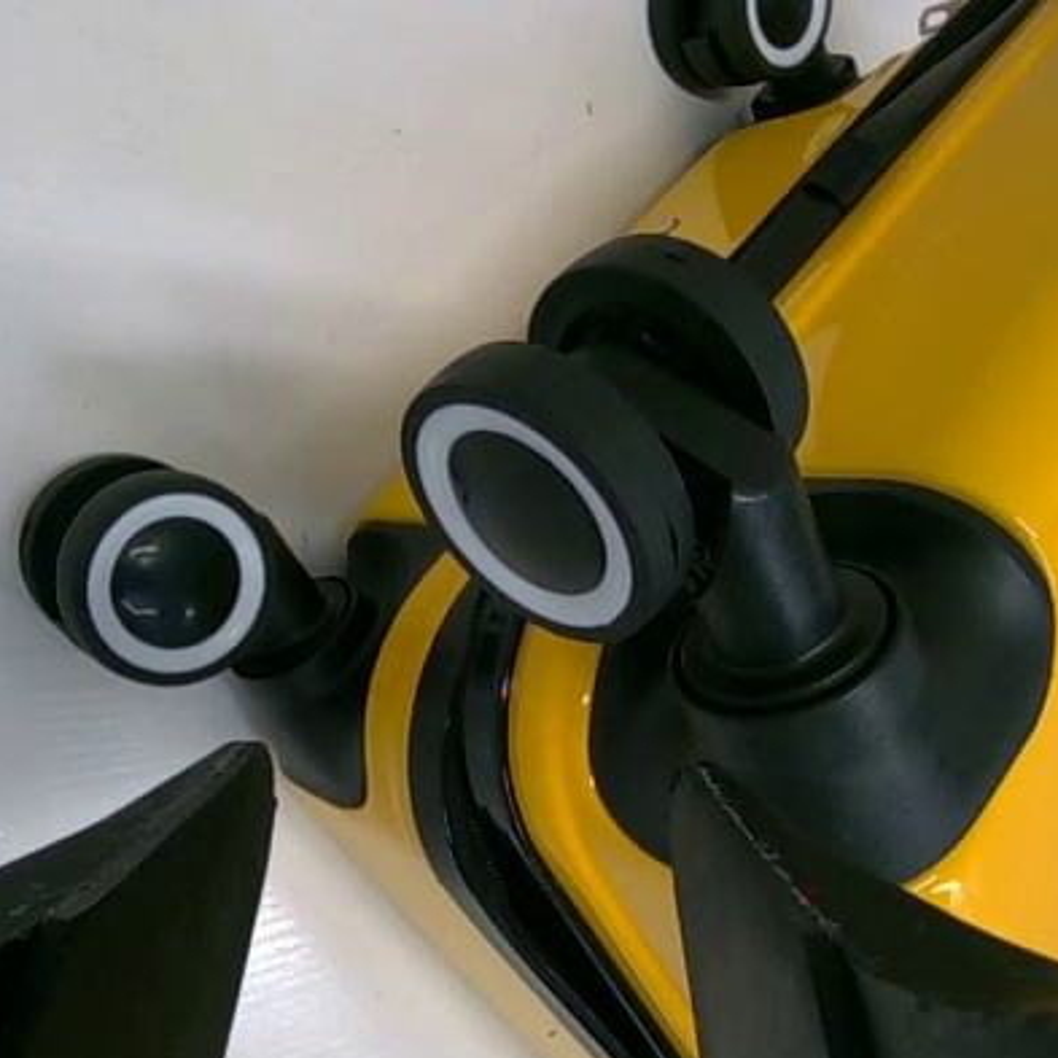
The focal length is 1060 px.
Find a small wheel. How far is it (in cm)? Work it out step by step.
Position in the image: (542, 472)
Edge pixels: (438, 376), (663, 601)
Size in pixels = sqrt((663 - 438)**2 + (601 - 376)**2) = 318 px
Physical size ~ 5.1 cm
Depth = focal length * physical size / size in pixels = 1060 * 5.1 / 318 = 17.0 cm
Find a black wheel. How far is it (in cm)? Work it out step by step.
Position in the image: (655, 294)
Edge pixels: (564, 272), (803, 369)
Size in pixels = sqrt((803 - 564)**2 + (369 - 272)**2) = 258 px
Physical size ~ 4.4 cm
Depth = focal length * physical size / size in pixels = 1060 * 4.4 / 258 = 18.1 cm
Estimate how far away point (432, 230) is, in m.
0.358
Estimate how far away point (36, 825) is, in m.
0.293
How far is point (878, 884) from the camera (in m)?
0.096
